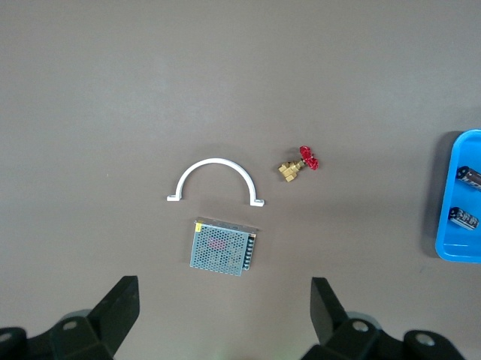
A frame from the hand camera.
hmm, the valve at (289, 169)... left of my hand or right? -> Right
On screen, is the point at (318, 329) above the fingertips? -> No
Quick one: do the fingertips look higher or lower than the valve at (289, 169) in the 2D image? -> Lower
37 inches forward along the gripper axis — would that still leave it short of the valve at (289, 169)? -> No
